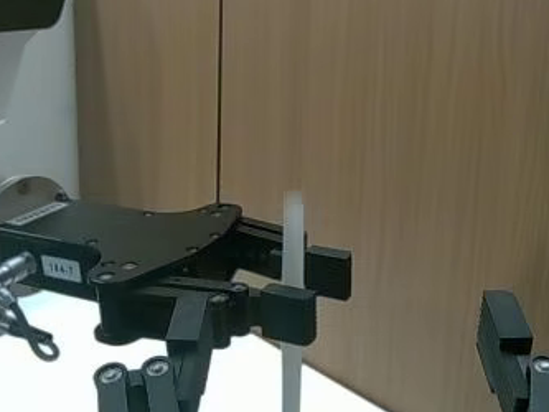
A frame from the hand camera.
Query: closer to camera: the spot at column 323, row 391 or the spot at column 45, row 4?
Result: spot at column 45, row 4
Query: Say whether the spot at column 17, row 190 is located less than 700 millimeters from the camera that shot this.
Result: yes
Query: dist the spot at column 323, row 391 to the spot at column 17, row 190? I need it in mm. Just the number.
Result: 405
